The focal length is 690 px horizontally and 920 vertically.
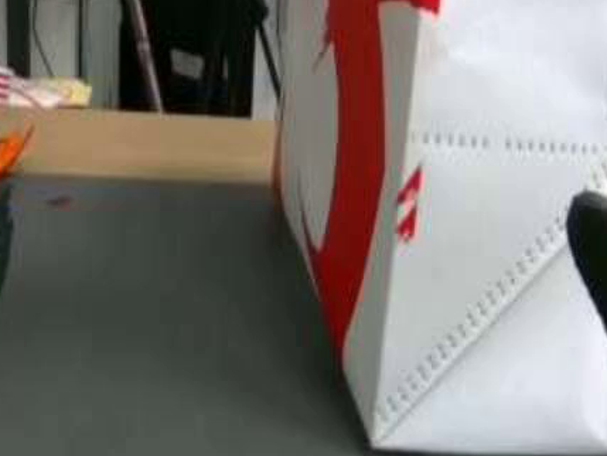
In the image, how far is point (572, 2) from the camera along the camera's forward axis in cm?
25.5

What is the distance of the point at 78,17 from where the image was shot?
1.779m

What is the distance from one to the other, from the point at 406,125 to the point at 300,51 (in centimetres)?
13.6

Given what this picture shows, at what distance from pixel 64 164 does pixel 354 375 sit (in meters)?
0.380

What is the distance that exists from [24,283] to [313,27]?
197mm

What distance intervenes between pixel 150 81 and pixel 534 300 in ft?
7.957

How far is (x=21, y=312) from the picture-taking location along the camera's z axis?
0.354m

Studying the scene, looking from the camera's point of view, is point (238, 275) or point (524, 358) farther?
point (238, 275)

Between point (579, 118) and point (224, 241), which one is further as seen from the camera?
point (224, 241)

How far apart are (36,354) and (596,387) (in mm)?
245

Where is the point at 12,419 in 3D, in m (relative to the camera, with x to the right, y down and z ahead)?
(-0.121, 0.060, 0.276)

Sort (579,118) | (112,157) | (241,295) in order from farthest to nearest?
1. (112,157)
2. (241,295)
3. (579,118)

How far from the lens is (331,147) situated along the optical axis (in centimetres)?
32.4

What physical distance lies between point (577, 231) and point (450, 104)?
128 mm

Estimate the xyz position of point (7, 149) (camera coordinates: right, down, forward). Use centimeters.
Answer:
(-25.4, -5.0, 56.2)

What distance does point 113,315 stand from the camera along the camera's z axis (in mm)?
360

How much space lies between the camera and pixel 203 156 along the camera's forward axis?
649mm

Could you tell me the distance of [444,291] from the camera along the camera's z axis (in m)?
0.267

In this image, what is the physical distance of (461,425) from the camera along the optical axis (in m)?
0.280

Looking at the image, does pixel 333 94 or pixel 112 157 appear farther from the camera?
pixel 112 157

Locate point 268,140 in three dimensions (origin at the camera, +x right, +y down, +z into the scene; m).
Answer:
(-0.039, -0.068, 0.714)

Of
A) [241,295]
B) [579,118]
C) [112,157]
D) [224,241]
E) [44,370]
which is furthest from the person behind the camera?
[112,157]

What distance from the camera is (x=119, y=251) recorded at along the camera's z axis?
436 mm
